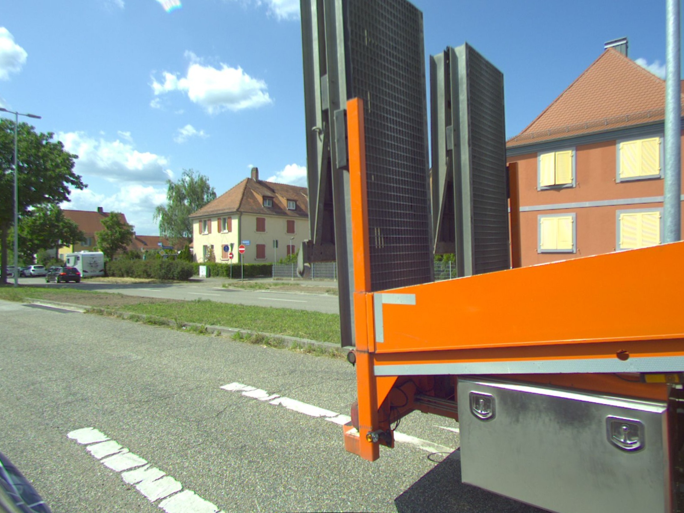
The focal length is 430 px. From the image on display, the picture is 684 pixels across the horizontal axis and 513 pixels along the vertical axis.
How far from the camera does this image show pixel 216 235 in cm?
4428

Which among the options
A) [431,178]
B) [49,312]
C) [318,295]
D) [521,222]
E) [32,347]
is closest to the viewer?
[521,222]

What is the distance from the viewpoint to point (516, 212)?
13.7ft

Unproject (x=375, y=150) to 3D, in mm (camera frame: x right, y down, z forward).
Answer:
(180, -556, 2298)

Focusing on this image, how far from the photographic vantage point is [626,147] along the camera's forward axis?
1682 centimetres

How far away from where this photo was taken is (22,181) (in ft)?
83.6

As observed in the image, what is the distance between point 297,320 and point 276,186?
4337 cm

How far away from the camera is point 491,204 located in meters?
3.76

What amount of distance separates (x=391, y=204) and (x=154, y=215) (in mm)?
35305

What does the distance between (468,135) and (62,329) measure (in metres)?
9.97

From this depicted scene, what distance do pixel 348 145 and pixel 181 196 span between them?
195ft

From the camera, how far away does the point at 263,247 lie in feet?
145

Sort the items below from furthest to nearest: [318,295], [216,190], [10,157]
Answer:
[216,190] > [10,157] > [318,295]

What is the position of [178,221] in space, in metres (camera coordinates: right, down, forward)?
(-21.58, -4.48, 56.10)

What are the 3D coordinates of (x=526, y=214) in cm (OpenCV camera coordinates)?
(180, -39, 416)

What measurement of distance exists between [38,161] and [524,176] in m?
30.9

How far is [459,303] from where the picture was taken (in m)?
16.1

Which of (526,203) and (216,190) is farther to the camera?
(216,190)

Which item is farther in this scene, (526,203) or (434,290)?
(434,290)

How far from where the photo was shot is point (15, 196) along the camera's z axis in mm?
26985

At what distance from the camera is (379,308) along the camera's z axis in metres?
13.8

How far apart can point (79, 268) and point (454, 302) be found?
41.4 m

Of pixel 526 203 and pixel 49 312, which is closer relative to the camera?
pixel 526 203
